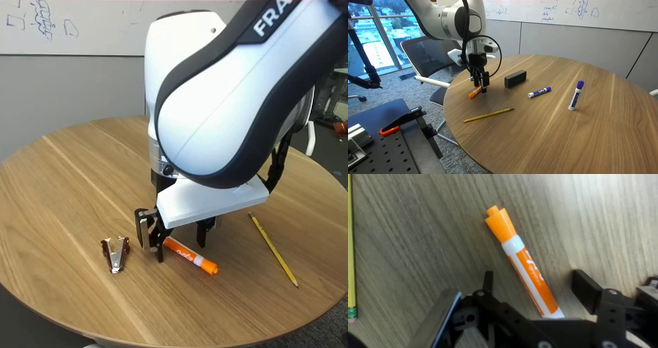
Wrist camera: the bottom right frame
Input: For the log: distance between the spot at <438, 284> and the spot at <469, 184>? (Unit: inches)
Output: ~4.0 in
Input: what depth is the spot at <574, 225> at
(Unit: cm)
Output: ~15.3 cm
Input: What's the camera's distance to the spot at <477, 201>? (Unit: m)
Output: ~0.155 m
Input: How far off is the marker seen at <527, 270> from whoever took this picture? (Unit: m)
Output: ~0.157 m
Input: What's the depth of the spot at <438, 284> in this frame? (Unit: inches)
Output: ~7.1 in
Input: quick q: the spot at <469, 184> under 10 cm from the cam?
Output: no
